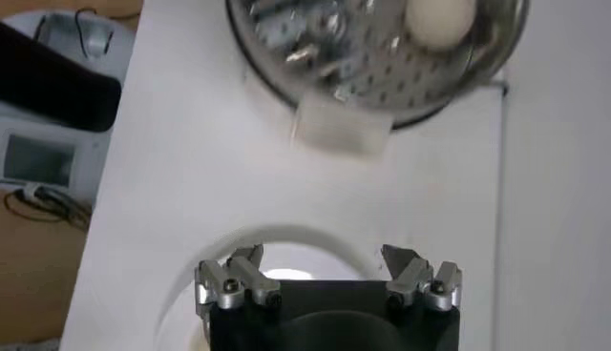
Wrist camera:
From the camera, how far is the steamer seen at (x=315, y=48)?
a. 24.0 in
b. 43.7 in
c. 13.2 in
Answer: c
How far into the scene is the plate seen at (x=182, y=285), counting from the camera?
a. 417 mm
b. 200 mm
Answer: a
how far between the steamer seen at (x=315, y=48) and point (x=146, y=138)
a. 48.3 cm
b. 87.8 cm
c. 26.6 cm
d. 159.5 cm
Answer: c
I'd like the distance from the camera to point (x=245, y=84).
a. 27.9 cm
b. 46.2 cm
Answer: b
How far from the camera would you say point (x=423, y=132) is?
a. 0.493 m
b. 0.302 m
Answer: a
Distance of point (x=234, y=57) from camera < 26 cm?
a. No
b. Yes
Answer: a
